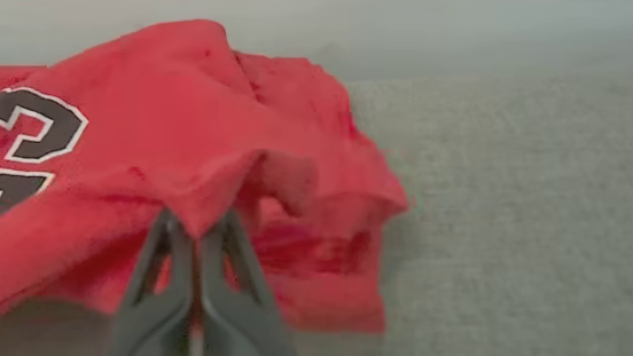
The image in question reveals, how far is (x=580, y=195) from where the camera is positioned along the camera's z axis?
0.706 feet

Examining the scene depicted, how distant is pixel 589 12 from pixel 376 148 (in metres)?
0.23

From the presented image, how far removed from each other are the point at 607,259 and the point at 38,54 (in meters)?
0.39

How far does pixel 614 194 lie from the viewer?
0.21 meters

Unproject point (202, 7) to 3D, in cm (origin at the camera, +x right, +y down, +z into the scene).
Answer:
(-7.7, -11.7, 37.9)

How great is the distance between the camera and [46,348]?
17.2 cm

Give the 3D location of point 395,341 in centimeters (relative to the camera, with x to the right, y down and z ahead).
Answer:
(2.3, 4.9, 17.5)

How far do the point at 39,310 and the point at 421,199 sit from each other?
0.14m

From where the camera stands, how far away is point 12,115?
250 millimetres

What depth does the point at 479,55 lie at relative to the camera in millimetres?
413

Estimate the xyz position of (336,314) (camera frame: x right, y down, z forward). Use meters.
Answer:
(0.006, 0.041, 0.173)

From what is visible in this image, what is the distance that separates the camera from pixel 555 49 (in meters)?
0.41

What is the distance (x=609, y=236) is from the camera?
20.2 cm

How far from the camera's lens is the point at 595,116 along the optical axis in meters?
0.25

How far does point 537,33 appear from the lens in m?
0.40

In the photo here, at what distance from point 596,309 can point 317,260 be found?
3.24 inches

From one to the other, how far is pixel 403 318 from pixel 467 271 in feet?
0.09
